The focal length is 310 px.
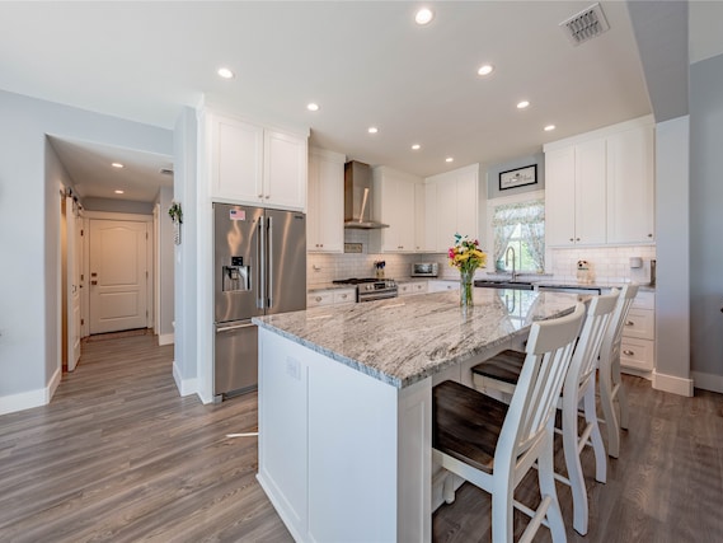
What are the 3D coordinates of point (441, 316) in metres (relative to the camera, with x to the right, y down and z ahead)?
(0.44, 0.25, 1.71)

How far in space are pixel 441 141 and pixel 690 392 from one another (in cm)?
340

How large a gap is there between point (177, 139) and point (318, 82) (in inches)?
65.0

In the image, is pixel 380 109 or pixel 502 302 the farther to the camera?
pixel 380 109

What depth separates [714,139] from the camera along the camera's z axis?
2.74m

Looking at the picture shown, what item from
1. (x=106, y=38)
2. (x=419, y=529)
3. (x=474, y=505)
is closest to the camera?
(x=419, y=529)

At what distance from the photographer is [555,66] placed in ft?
7.55

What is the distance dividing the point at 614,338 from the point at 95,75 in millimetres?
4074

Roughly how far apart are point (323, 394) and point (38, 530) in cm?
154

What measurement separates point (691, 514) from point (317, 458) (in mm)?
1805

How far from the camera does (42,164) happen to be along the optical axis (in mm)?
2697

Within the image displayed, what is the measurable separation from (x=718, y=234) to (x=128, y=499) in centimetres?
475

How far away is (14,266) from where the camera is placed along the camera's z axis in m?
2.59

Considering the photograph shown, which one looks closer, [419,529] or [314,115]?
[419,529]

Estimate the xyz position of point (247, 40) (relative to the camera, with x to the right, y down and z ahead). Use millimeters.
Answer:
(-735, -1487, 2015)

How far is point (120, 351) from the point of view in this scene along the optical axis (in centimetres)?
425

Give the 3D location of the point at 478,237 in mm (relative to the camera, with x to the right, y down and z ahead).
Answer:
(1772, -515, 4696)

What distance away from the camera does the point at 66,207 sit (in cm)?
354

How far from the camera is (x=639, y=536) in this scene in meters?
1.35

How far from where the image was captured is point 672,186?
271cm

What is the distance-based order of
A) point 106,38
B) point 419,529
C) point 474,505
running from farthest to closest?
1. point 106,38
2. point 474,505
3. point 419,529

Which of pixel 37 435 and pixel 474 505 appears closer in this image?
pixel 474 505

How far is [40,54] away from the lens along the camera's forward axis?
7.03ft
